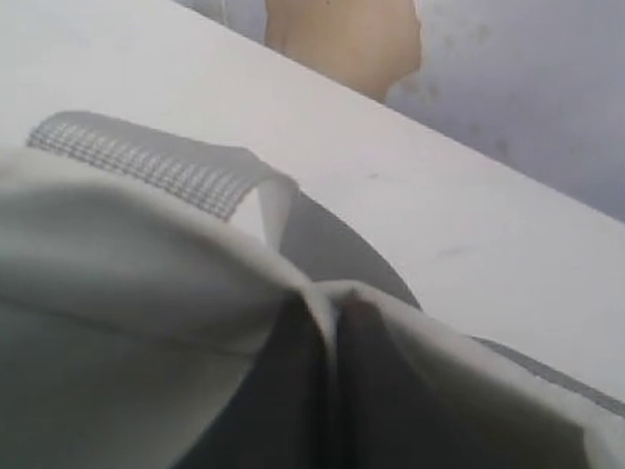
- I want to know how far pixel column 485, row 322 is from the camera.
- about 28.4 centimeters
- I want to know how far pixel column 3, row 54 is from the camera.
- about 39.0 centimeters
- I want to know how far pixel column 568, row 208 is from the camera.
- about 33.6 centimeters
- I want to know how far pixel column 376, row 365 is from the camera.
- about 9.6 centimeters
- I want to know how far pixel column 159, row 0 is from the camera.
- about 44.7 centimeters
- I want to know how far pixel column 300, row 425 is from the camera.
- about 8.5 centimeters
